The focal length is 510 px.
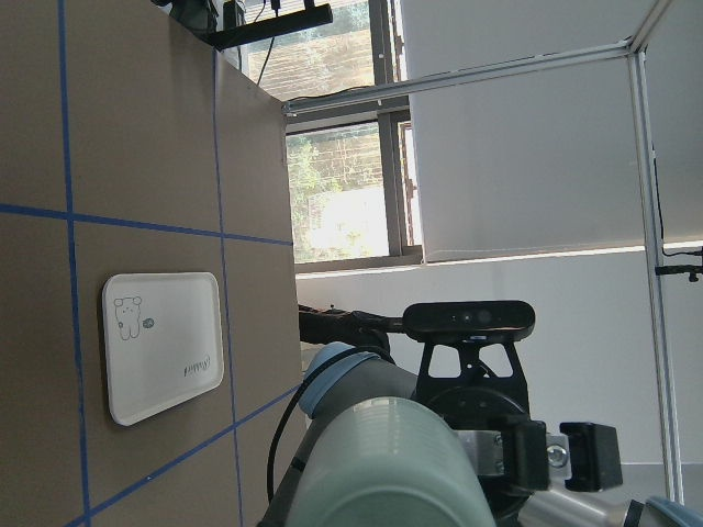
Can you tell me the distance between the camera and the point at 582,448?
25.1 cm

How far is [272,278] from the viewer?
4.255 feet

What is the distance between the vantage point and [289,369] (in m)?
1.354

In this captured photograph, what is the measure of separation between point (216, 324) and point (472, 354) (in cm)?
75.4

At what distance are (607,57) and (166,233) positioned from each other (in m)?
1.102

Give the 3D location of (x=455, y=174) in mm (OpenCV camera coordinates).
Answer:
(513, -454, 2522)

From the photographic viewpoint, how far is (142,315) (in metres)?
0.802

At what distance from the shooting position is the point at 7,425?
1.877 ft

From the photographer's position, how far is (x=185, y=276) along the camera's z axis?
3.019 ft

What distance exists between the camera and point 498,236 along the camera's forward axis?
2465 millimetres

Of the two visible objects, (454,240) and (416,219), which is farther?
(416,219)

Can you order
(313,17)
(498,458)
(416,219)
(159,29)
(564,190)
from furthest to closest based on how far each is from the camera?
(416,219) > (564,190) > (313,17) > (159,29) > (498,458)

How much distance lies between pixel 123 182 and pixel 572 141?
2132 mm

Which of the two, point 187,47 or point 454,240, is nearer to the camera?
point 187,47

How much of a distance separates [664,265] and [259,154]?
3.308ft

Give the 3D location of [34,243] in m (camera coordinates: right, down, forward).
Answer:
(-0.390, -0.028, 0.626)

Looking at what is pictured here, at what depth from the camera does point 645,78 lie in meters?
1.201

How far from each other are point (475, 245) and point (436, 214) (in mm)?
244

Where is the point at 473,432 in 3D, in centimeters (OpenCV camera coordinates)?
(6.5, 8.8, 27.1)

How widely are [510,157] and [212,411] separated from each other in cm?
195.4

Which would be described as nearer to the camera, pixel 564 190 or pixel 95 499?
pixel 95 499

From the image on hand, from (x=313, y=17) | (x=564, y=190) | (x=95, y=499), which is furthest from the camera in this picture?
(x=564, y=190)

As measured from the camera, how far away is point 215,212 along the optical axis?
1.052 meters
